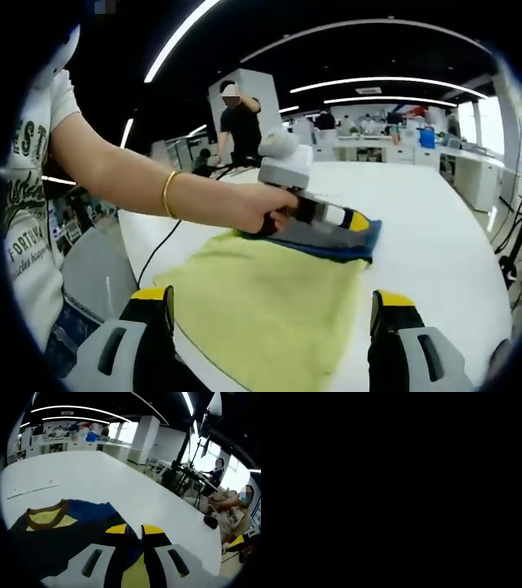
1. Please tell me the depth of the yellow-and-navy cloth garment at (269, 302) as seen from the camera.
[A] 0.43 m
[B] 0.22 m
B
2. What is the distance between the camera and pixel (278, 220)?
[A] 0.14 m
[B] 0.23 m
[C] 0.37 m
B
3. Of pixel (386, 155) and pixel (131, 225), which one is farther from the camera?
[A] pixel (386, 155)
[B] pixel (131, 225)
A
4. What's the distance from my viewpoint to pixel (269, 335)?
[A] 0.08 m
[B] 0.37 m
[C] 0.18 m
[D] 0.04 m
C
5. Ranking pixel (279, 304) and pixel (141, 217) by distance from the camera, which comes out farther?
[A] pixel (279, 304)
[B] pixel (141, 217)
B
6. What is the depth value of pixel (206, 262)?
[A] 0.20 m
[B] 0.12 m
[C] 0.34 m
C
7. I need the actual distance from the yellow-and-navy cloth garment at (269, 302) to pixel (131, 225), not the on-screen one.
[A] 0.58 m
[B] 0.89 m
B
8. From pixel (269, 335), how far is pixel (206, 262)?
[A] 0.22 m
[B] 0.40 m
A
